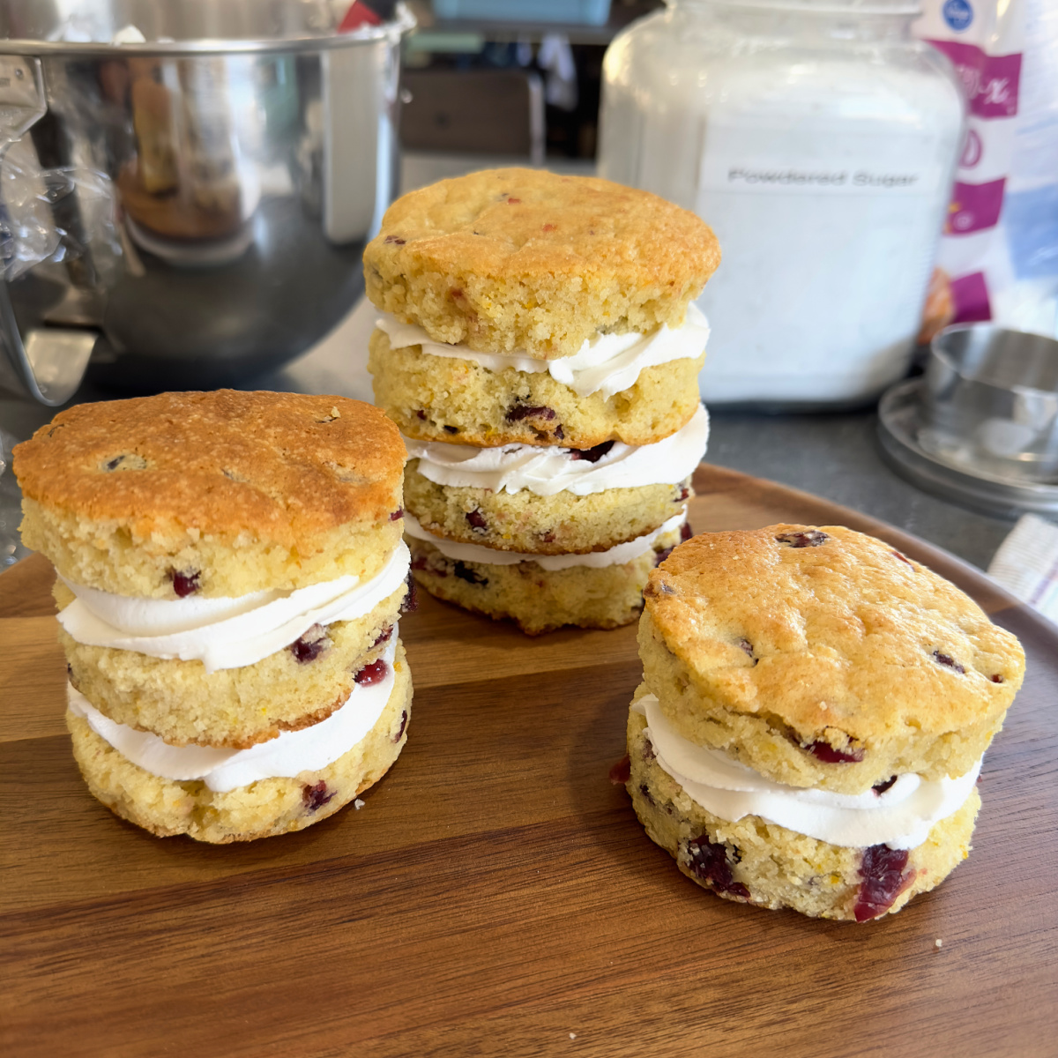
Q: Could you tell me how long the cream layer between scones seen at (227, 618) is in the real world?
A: 2.4 in
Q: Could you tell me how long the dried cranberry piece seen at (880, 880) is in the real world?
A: 0.6 in
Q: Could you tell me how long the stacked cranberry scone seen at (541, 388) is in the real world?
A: 4.0 in
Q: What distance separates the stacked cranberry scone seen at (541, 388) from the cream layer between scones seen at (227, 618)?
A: 3.5 in
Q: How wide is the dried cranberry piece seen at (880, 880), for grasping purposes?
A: 0.3 in
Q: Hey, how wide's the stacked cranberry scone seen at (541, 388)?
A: 2.8 in
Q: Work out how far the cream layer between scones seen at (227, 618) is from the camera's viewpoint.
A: 10.2 in
